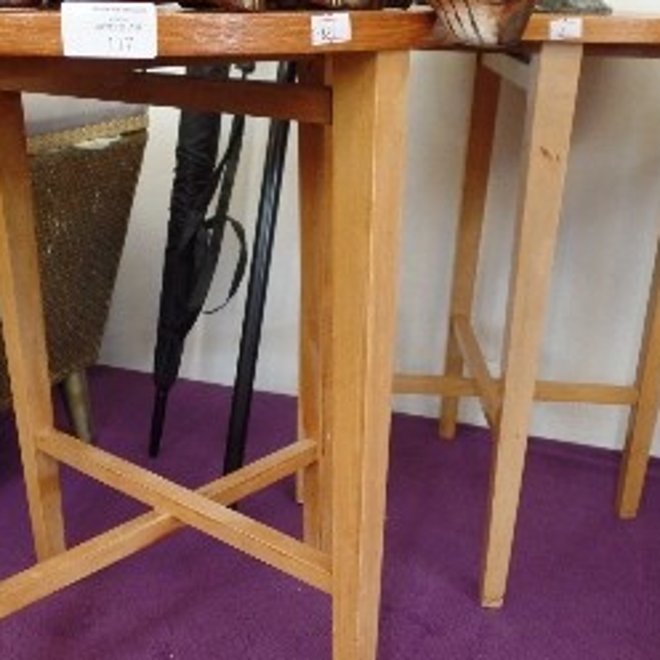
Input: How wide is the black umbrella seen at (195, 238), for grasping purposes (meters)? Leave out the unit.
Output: 0.08
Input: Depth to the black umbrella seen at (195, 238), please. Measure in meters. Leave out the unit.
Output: 1.28
